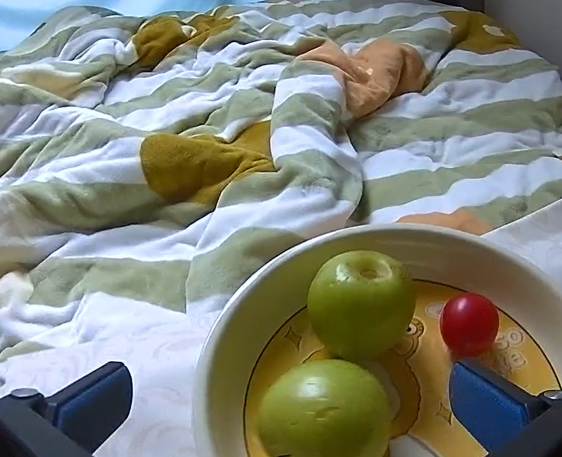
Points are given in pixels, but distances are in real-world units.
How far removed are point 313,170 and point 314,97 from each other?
181 mm

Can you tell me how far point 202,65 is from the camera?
0.869 meters

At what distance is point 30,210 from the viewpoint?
56.9cm

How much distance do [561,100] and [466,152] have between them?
24.2 cm

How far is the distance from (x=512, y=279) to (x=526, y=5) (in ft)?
3.505

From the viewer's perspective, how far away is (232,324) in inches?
9.08

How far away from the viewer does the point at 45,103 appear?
28.41 inches

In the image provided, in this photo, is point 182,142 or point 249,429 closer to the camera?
point 249,429

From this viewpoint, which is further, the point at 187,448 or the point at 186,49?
the point at 186,49

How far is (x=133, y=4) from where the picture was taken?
122.1 centimetres

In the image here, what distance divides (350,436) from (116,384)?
88mm

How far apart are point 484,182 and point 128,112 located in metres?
0.553

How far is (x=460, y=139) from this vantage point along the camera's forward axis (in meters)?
0.702

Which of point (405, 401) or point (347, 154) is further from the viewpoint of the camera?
point (347, 154)

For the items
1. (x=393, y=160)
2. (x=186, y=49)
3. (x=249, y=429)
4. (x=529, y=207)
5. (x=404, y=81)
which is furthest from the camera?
(x=186, y=49)

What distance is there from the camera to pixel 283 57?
844 mm

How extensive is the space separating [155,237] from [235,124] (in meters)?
0.224

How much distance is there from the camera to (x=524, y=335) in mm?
244

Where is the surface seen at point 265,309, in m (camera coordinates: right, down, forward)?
(-0.008, 0.040, 0.248)

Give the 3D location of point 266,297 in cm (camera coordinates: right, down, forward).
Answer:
(-0.7, 3.4, 24.8)

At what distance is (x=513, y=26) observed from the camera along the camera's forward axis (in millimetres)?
1107

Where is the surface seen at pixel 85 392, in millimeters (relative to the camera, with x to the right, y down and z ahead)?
(-49, 40, 115)

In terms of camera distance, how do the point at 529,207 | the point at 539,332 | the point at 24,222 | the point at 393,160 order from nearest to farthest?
the point at 539,332 → the point at 529,207 → the point at 24,222 → the point at 393,160
